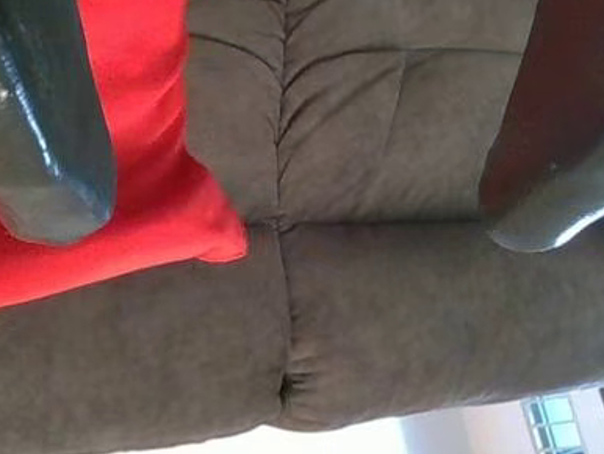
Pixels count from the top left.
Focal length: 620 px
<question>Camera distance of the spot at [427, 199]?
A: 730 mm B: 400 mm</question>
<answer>A</answer>
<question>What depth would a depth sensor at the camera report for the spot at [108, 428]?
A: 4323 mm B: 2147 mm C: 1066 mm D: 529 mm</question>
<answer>D</answer>
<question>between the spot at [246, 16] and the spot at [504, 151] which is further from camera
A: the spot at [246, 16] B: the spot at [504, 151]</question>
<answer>A</answer>
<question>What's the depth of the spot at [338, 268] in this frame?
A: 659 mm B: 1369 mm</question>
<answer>A</answer>
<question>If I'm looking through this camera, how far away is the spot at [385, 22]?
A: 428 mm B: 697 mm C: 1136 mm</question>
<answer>B</answer>
